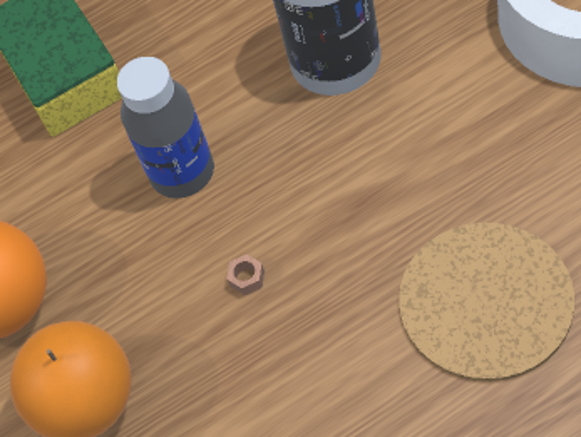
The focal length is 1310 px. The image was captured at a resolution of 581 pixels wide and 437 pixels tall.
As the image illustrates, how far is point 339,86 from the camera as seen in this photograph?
2.680ft

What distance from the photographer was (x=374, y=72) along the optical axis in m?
0.83

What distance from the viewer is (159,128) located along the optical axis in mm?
742

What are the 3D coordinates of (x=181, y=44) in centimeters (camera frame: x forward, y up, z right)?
(86.4, 11.5, -7.2)

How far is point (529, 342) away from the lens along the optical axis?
720mm

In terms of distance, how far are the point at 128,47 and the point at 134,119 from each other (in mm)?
141

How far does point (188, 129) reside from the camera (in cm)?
75.7

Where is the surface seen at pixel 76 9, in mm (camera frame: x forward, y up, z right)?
(840, 135, -138)

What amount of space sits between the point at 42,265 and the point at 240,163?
0.14 m

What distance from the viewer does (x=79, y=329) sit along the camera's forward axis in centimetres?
70.8

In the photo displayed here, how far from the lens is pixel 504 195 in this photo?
77.2 cm

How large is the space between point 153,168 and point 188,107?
0.05 metres

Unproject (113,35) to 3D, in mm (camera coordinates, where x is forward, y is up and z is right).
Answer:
(876, 123, -119)

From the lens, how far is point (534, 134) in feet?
2.59

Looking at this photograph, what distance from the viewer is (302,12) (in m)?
0.76
